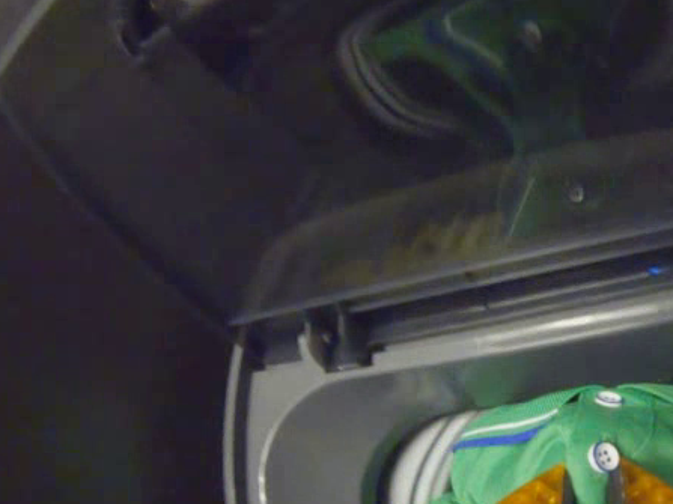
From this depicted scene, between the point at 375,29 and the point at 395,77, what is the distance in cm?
2.0

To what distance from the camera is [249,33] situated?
0.144 meters

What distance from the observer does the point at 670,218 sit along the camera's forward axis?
0.508 feet

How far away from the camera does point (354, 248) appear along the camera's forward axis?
21.8cm

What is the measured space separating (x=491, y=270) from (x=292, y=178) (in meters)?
0.097

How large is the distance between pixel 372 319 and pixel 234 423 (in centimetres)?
11.0

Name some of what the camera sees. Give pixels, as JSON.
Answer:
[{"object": "green garment", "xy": [661, 438]}]

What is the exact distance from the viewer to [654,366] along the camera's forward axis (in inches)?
6.69

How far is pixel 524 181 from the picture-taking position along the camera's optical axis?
165 mm

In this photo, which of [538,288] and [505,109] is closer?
[505,109]

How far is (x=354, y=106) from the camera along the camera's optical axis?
0.522 feet

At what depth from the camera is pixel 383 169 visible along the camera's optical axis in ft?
0.585

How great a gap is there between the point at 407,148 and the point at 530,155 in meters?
0.044

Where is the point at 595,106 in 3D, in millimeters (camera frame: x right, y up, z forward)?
(78, 56, 133)

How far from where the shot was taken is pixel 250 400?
0.271 meters

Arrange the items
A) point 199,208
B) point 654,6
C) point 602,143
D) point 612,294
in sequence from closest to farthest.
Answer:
point 654,6
point 602,143
point 612,294
point 199,208

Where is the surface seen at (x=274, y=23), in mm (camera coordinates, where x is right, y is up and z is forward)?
(-30, 79, 139)

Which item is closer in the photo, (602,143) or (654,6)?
(654,6)
